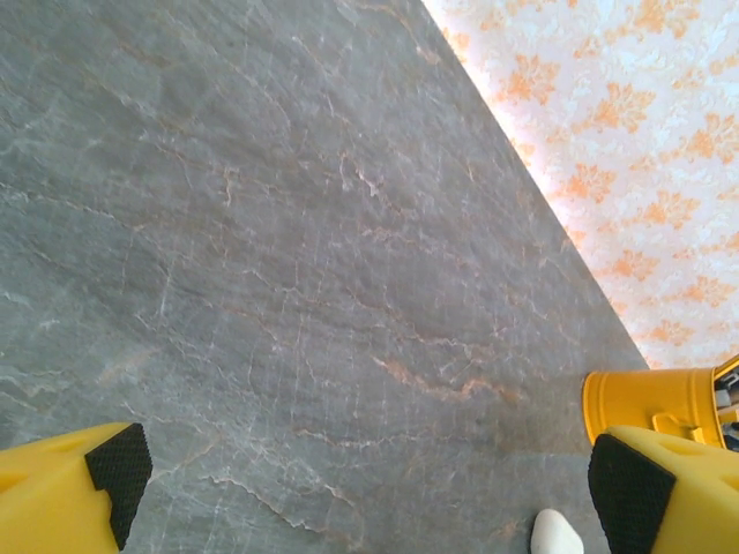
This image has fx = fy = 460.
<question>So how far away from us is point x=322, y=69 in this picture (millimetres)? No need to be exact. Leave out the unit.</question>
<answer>305</answer>
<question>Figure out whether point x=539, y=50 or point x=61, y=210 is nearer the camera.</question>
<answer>point x=61, y=210</answer>
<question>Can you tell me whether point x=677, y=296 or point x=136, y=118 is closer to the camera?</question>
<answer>point x=136, y=118</answer>
